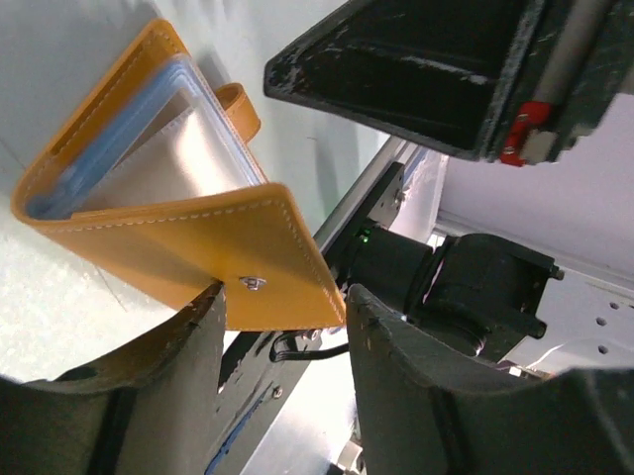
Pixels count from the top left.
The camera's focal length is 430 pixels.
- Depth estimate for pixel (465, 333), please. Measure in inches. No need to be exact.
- about 12 in
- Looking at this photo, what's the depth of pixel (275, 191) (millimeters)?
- about 90 mm
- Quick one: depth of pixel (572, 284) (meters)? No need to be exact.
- about 0.31 m
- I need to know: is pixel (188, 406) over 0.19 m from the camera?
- no
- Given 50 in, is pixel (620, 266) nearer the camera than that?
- yes
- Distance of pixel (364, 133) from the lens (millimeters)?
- about 329 mm
